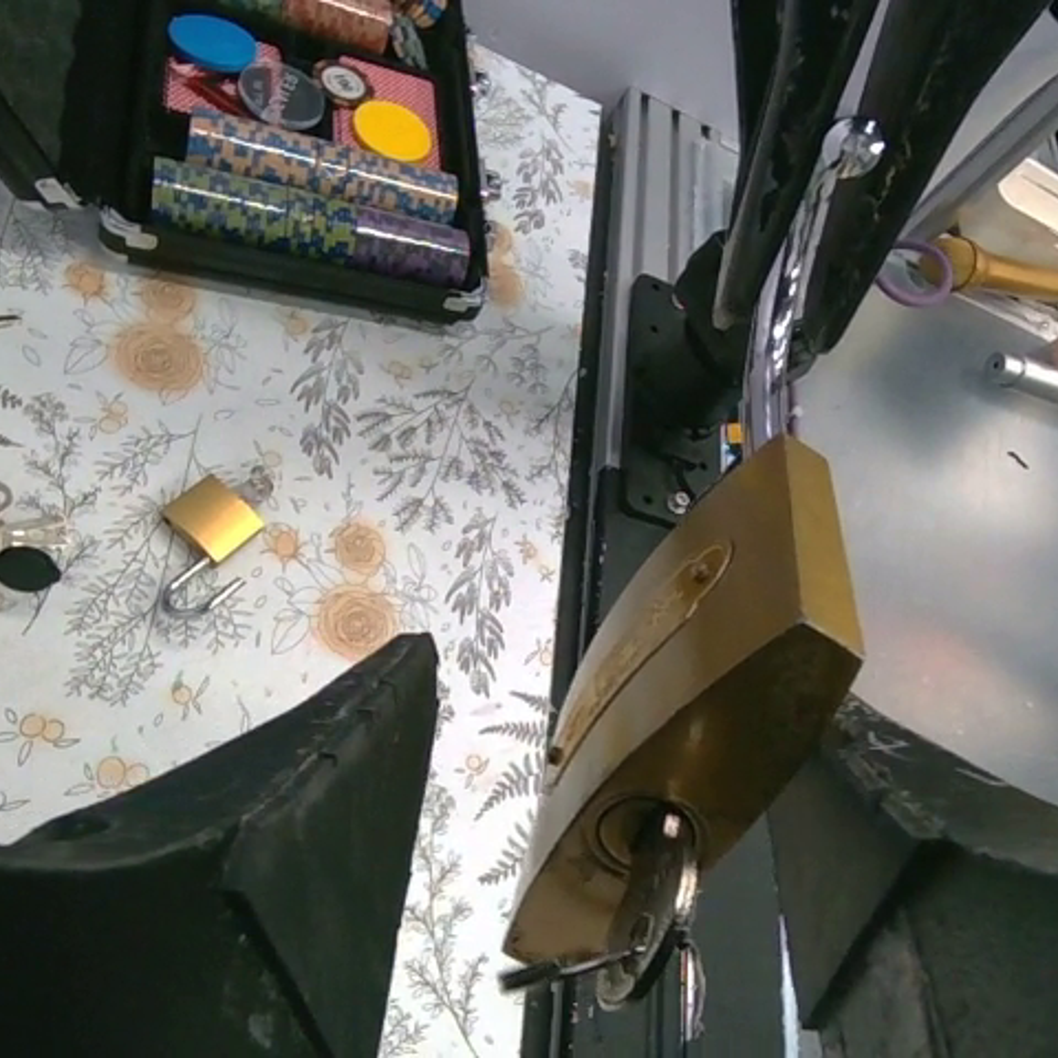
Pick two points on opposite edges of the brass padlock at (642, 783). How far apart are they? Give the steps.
Real size ≈ 7.5 cm
Endpoints: (525, 960), (834, 496)
Apparent size = √((834 - 525)² + (960 - 496)²) = 557 px
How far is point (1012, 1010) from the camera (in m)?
0.06
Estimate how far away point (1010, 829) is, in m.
0.07
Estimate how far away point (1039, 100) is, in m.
0.73
